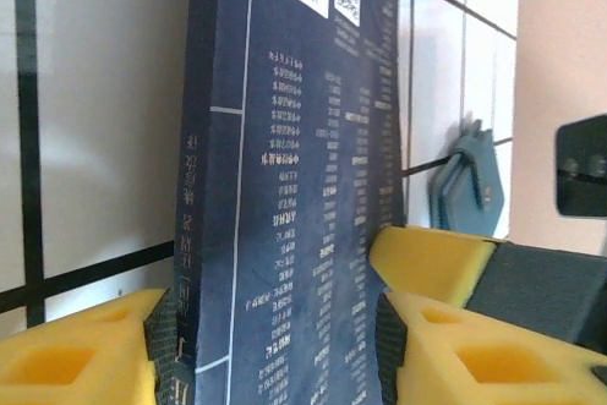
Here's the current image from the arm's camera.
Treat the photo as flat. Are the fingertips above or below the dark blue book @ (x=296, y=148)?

The fingertips appear below the dark blue book @ (x=296, y=148) in the photo.

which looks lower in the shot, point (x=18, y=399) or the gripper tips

Point (x=18, y=399) is lower in the shot.

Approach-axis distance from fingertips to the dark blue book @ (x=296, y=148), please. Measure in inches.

Close to 1.6 inches.

